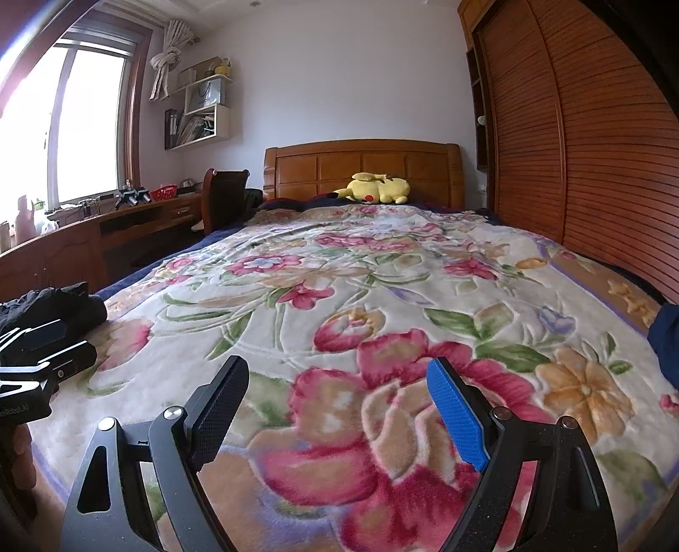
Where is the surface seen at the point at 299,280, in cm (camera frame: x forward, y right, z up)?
(57.4, -8.0, 2.0)

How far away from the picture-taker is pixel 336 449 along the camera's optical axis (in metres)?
0.201

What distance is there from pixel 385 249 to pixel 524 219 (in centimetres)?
74.0

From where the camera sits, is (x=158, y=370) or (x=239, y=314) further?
(x=239, y=314)

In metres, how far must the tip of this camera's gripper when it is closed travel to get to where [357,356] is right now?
0.205

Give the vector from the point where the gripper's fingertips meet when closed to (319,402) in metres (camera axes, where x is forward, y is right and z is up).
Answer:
(0.127, -0.018, -0.082)

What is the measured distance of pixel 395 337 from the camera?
1.182ft

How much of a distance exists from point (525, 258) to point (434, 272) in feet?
0.834

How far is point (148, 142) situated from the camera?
132.9 centimetres

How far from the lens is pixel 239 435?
0.210 meters

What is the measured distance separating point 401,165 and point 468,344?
1536 mm

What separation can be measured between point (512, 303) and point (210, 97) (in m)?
2.183

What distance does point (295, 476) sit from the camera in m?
0.173

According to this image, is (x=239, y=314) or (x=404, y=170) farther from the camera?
(x=404, y=170)

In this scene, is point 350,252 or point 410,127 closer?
point 350,252

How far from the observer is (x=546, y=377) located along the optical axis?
234 millimetres

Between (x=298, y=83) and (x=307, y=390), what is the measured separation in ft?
6.607

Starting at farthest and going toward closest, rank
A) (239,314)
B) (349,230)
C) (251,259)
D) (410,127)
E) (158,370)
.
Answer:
(410,127) → (349,230) → (251,259) → (239,314) → (158,370)

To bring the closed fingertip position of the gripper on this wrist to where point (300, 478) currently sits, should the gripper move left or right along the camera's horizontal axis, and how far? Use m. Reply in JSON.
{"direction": "left", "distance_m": 0.030}

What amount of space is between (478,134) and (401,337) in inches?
70.14

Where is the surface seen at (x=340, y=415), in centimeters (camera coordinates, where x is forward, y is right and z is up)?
(24.0, 0.4, -12.5)

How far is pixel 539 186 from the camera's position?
763 mm

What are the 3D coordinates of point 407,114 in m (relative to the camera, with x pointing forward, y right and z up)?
(1.460, 0.491, 1.206)

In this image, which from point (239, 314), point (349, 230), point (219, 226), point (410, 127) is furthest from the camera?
point (410, 127)

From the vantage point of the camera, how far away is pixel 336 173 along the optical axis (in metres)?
1.626

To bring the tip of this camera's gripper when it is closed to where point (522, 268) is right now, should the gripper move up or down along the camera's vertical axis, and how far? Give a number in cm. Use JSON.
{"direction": "up", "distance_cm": 8.8}

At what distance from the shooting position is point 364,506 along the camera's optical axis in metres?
0.146
